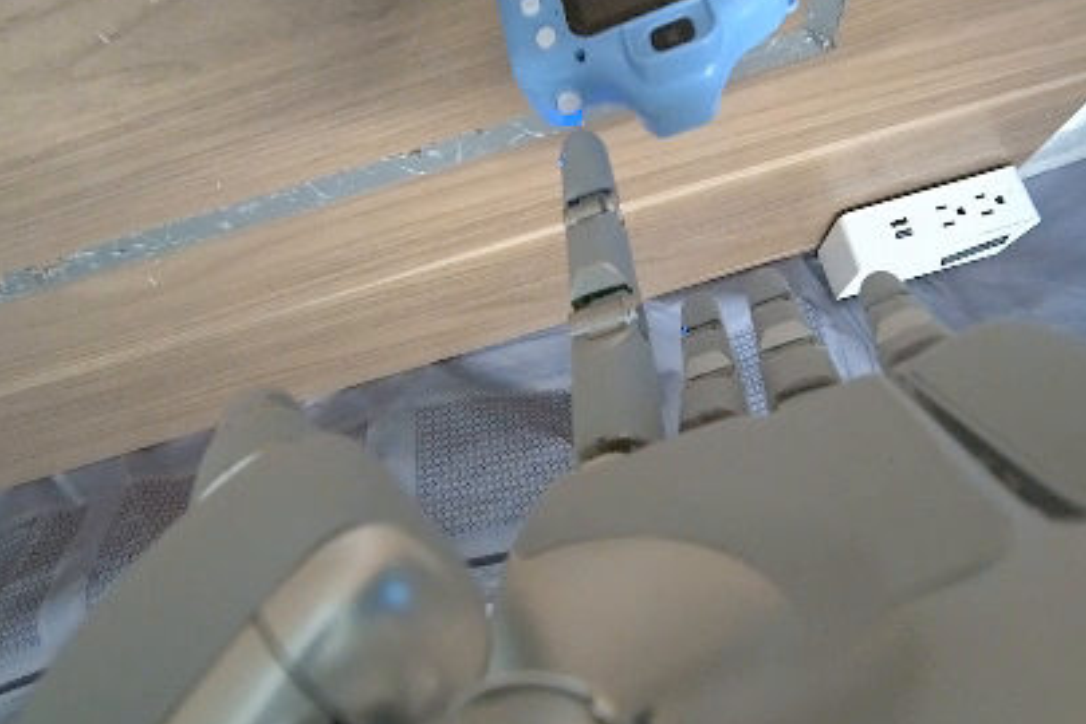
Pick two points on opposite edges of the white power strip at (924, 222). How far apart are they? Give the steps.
True span: about 6.7 cm
Opposite edges: (915, 190), (939, 272)
Apparent span = sqrt((939 - 915)^2 + (272 - 190)^2) = 85 px
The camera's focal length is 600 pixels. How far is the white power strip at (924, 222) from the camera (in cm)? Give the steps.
Distance from the camera = focal length * true span / apparent span = 600 * 6.7 / 85 = 47.3 cm
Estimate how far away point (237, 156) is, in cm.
23.2
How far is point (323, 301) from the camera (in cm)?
36.0
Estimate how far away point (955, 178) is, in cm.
45.2
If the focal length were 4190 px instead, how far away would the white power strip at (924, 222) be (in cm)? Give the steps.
Distance from the camera = focal length * true span / apparent span = 4190 * 6.7 / 85 = 330.3 cm
